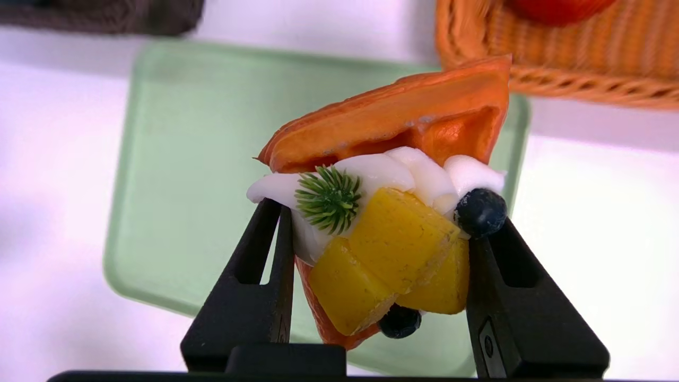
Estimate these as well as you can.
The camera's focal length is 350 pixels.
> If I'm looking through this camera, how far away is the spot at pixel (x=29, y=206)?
0.396 m.
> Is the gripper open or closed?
Closed on a waffle-like food item
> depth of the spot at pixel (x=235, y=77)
0.341 m.
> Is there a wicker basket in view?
Yes, part of an orange-brown wicker basket is at the top right.
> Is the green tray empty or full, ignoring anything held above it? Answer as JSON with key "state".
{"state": "empty"}
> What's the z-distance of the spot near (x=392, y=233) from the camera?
0.090 m.
